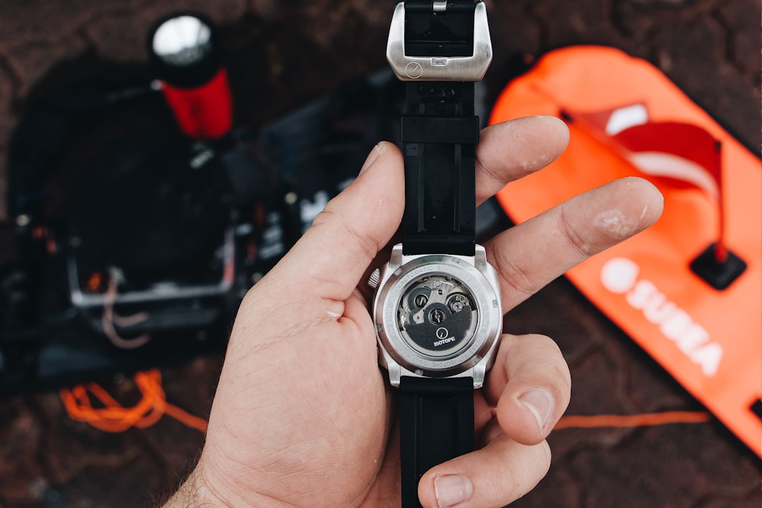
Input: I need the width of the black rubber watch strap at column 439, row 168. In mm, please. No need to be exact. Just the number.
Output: 22
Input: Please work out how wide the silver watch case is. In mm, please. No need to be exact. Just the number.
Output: 43
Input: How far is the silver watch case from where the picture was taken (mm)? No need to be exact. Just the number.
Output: 265
